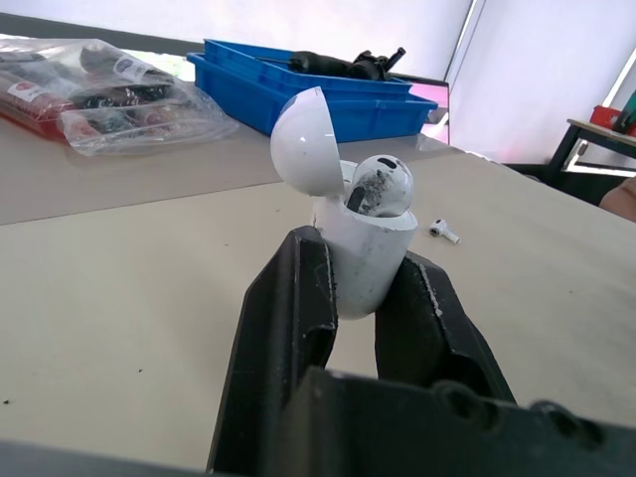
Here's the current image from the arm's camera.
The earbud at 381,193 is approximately 1.2 cm in width.
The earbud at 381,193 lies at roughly 7.9 cm from the camera.
